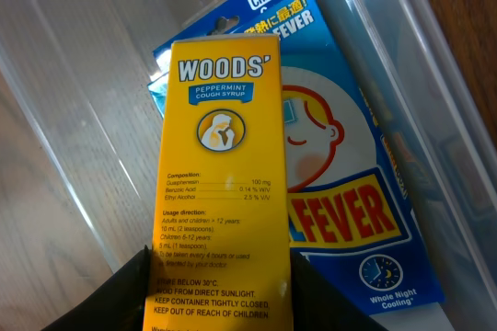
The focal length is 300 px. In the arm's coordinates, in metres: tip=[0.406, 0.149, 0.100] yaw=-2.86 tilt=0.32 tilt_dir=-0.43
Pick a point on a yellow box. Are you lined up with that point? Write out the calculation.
Yellow box: pixel (220, 289)
Where the gripper would land: (218, 273)
Offset right in the picture ~ 0.005 m
Offset up in the picture ~ 0.005 m (as if seen from straight overhead; perspective puts the point's pixel below the landing spot)
Picture right, in the arm's axes = (cos(yaw), sin(yaw)) = (cos(-2.86), sin(-2.86)) = (-0.961, -0.278)
Picture up, in the arm's axes = (-sin(yaw), cos(yaw)) = (0.278, -0.961)
Move = offset right * picture right + offset up * picture up = 0.005 * (-0.961, -0.278) + 0.005 * (0.278, -0.961) = (-0.003, -0.006) m
Goal = tip + move = (0.406, 0.149) + (-0.003, -0.006) = (0.403, 0.143) m
Distance to move = sqrt((-0.003)**2 + (-0.006)**2) = 0.007 m
Lined up (within 0.02 m)? 0.007 < 0.02, so yes
